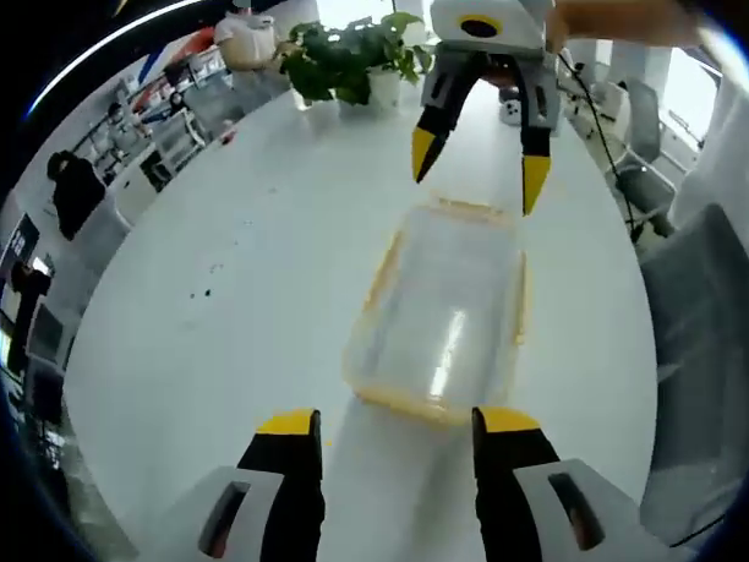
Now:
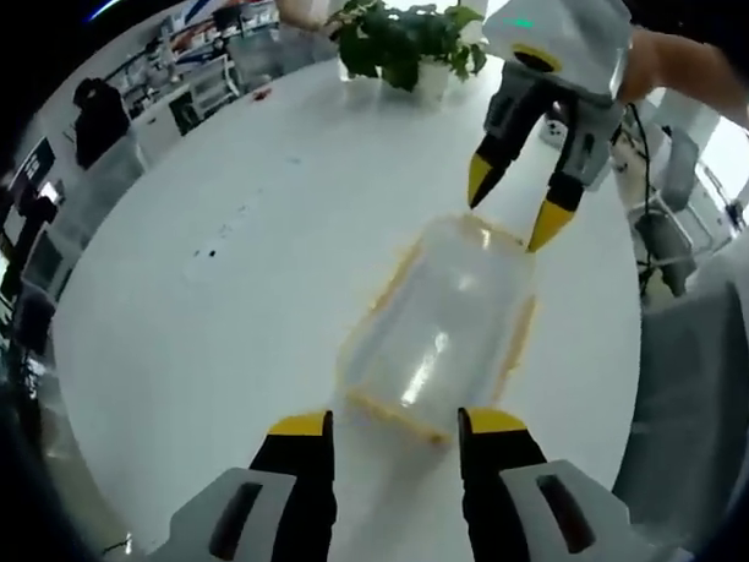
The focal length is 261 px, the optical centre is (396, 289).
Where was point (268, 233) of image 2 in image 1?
[257, 259]
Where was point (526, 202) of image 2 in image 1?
[498, 176]
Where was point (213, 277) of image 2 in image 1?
[212, 313]
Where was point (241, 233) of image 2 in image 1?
[232, 265]
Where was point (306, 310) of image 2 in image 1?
[306, 321]
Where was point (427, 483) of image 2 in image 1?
[465, 468]
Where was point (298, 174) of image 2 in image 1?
[275, 201]
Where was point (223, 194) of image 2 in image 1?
[208, 235]
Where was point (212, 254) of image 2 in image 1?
[207, 292]
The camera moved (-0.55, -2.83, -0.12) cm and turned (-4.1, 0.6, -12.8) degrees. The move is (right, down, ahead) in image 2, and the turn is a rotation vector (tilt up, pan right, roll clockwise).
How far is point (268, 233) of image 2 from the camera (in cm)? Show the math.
Same point in image 1: (257, 259)
Lens distortion: too large to triangulate
Depth ≈ 29.9 cm
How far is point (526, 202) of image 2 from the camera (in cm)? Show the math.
Same point in image 1: (498, 176)
Lens distortion: too large to triangulate
Depth ≈ 34.2 cm
